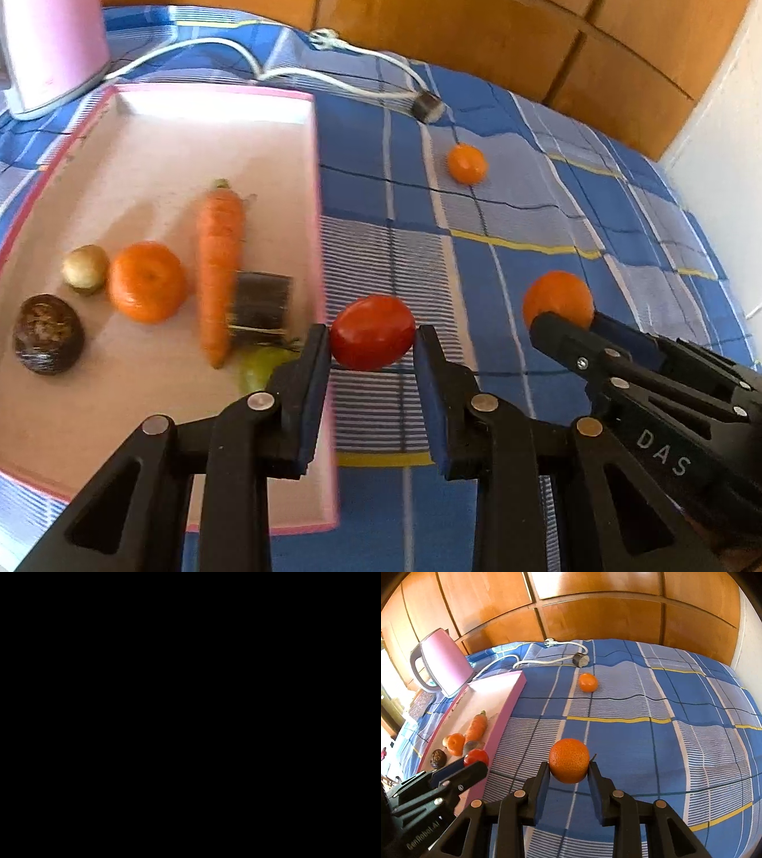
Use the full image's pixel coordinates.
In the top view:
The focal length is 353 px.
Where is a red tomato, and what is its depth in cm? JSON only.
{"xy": [372, 333], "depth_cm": 11.6}
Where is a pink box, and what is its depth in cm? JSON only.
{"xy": [310, 166], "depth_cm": 22.4}
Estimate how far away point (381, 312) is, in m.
0.120
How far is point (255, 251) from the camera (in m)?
0.198
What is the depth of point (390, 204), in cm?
25.8
